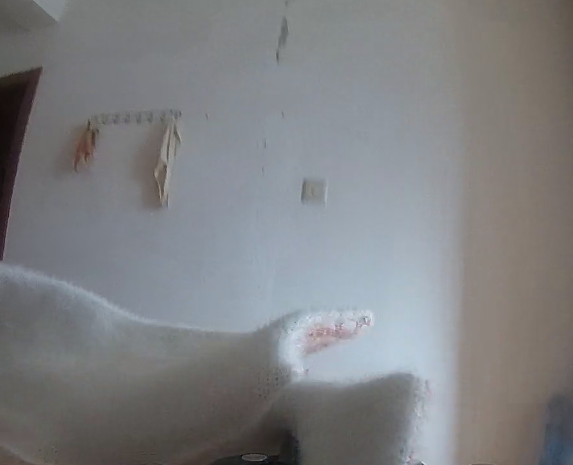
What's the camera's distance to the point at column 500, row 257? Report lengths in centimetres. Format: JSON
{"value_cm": 165.0}
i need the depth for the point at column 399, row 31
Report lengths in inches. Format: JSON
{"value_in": 74.7}
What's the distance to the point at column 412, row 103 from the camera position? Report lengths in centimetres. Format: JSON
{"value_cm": 182.4}
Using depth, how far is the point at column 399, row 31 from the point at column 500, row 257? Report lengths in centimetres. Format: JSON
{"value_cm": 103.1}
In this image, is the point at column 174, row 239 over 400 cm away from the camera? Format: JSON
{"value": false}
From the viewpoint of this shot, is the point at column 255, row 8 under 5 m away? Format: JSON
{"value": true}
